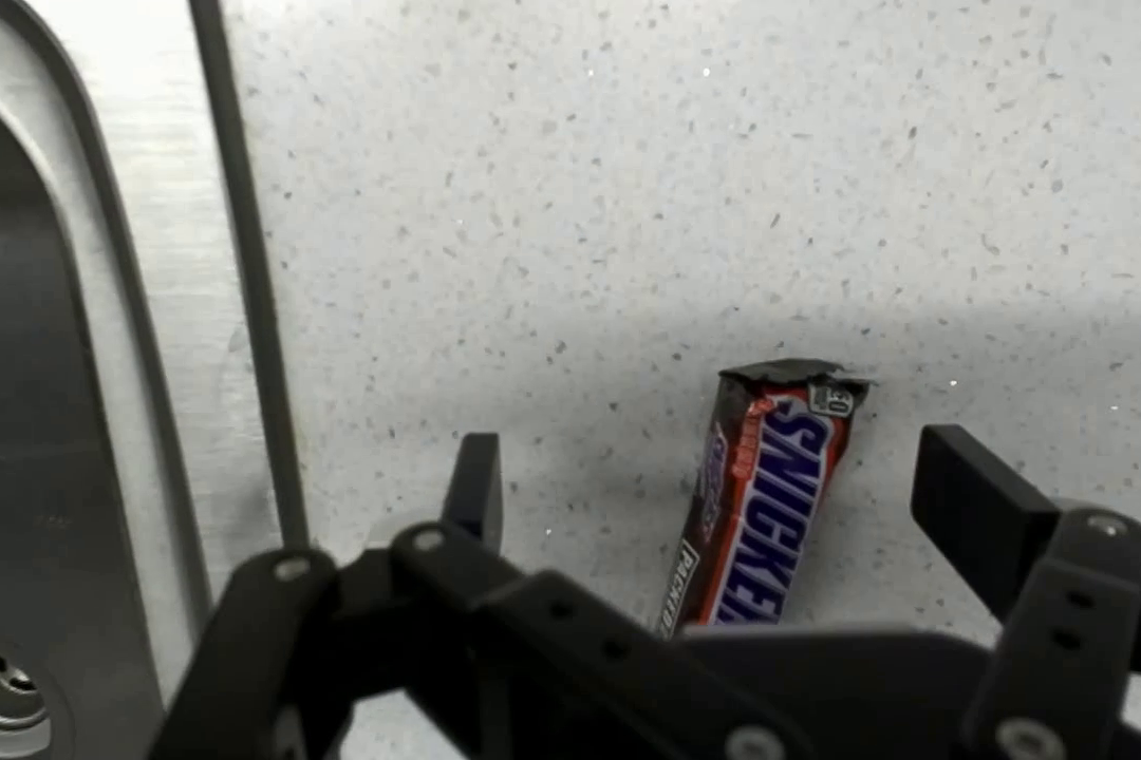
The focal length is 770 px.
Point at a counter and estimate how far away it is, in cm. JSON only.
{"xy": [619, 211], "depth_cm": 19.7}
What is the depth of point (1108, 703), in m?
0.073
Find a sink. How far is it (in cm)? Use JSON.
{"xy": [181, 264], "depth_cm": 19.4}
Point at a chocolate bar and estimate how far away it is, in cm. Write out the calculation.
Pixel: (762, 497)
Edge pixels: (695, 485), (814, 515)
Size in the image = √((814 - 695)² + (515 - 485)²) = 123 px
Physical size ≈ 3.2 cm
Depth = focal length × physical size / size in the image = 770 × 3.2 / 123 = 20.0 cm
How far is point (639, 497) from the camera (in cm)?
21.6
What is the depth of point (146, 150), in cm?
18.7
